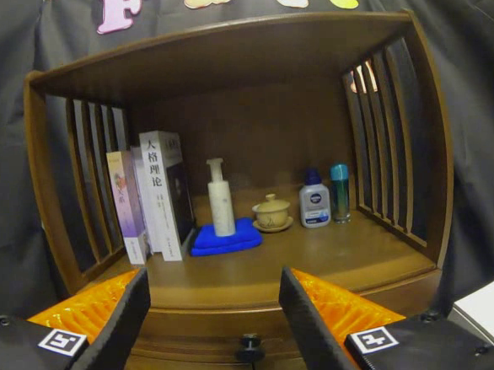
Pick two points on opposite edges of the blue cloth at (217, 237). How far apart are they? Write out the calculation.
True span ≈ 12.0 cm
Opposite edges: (193, 243), (256, 230)
Apparent span = sqrt((256 - 193)^2 + (243 - 230)^2) = 64 px
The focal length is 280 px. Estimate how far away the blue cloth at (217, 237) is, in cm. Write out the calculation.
Distance from the camera = focal length * true span / apparent span = 280 * 12.0 / 64 = 52.5 cm
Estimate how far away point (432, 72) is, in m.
0.234
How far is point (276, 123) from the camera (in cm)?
62.1
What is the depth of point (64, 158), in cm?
86.2
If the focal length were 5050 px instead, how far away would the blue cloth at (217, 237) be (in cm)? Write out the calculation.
Distance from the camera = focal length * true span / apparent span = 5050 * 12.0 / 64 = 946.9 cm
